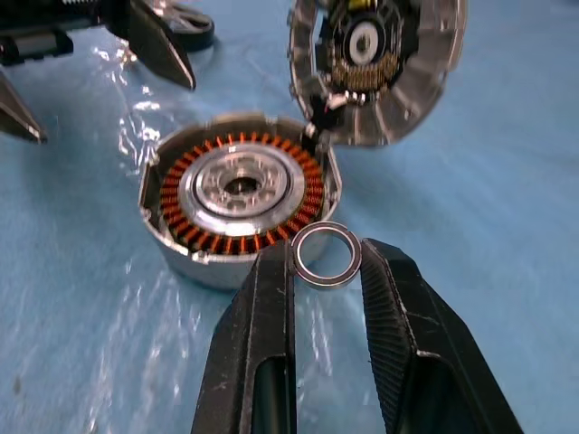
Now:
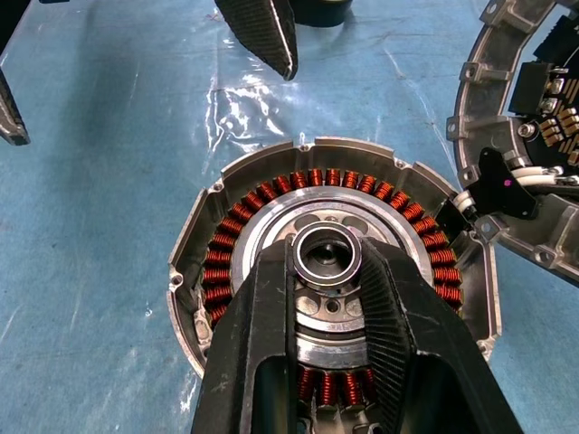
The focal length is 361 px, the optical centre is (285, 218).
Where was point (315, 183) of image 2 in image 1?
[219, 145]
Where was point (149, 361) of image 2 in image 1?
[140, 289]
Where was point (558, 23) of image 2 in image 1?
[323, 18]
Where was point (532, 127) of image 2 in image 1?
[329, 77]
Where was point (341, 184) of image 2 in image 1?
[237, 141]
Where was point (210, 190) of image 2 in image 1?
[151, 164]
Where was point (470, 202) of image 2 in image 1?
[314, 127]
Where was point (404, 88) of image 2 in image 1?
[269, 82]
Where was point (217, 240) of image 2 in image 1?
[165, 192]
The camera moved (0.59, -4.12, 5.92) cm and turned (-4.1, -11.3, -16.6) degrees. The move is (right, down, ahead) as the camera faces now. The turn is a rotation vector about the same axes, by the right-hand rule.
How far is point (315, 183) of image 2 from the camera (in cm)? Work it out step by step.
Match in image 1: (219, 145)
Lens distortion: small
Without the rotation = (219, 145) rotated by (4.1, 11.3, 16.6) degrees = (317, 113)
Shift in y = 113 - 183 = -70 px
Pixels from centre = 113 - 218 = -105 px
Depth = (focal length * move down - pixels from centre * move ahead) / shift = (361 * (-4.12) - (-105) * 5.92) / (-70) = (-1487.32 - (-621.6)) / (-70) = -865.72 / (-70) = 12.4 cm
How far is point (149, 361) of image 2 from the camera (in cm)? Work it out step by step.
Match in image 1: (140, 289)
Lens distortion: small
Without the rotation = (140, 289) rotated by (4.1, 11.3, 16.6) degrees = (208, 228)
Shift in y = 228 - 361 = -133 px
Pixels from centre = 228 - 218 = 10 px
Depth = (focal length * move down - pixels from centre * move ahead) / shift = (361 * (-4.12) - 10 * 5.92) / (-133) = (-1487.32 - 59.2) / (-133) = -1546.52 / (-133) = 11.6 cm
